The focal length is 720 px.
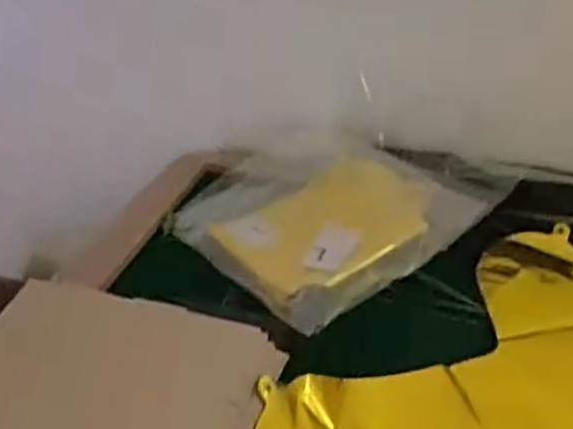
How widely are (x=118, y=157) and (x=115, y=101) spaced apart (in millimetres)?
60

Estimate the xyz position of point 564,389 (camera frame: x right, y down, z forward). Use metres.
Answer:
(0.222, 0.140, 0.587)

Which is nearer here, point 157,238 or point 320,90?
point 157,238

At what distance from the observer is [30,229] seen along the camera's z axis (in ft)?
2.280

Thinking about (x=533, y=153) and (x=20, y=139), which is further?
(x=533, y=153)

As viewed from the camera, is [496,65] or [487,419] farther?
[496,65]

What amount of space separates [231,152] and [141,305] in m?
0.259

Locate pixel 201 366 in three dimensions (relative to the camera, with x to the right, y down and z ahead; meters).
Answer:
(-0.081, 0.145, 0.682)

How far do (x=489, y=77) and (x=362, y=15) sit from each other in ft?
0.548

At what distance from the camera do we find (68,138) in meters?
0.728

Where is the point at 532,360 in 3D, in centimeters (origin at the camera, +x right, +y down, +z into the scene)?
(20.5, 12.2, 61.1)

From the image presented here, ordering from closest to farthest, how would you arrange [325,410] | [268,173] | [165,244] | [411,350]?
[325,410], [411,350], [165,244], [268,173]

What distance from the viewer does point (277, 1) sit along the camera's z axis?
33.30 inches

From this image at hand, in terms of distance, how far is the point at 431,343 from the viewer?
0.637 meters

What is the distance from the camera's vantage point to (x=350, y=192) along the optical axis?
778 millimetres

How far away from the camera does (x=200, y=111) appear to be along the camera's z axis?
2.710ft

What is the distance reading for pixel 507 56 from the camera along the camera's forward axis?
2.705ft

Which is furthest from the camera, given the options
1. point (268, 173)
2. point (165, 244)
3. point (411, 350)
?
point (268, 173)

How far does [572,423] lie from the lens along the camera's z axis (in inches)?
22.00

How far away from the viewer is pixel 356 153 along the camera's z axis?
827 mm

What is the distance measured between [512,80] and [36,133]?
0.520 m

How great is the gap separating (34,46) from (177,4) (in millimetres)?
172

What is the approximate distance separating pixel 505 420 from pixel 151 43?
51.9cm
